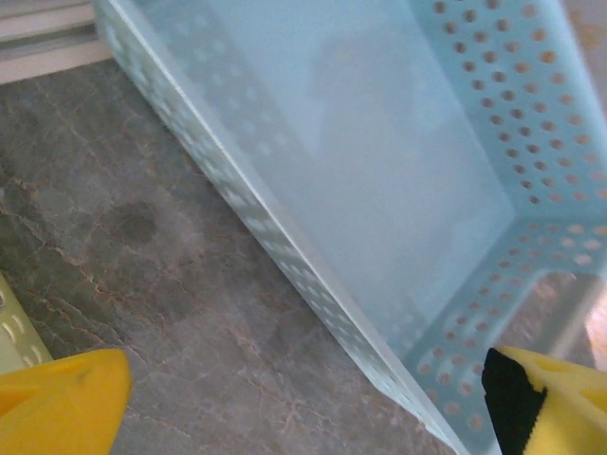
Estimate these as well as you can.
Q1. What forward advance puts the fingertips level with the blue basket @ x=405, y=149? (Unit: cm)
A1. 19.6 centimeters

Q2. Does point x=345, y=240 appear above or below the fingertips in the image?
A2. above

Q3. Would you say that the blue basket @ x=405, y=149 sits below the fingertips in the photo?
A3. no

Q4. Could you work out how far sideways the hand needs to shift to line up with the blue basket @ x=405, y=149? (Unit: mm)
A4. 72 millimeters right

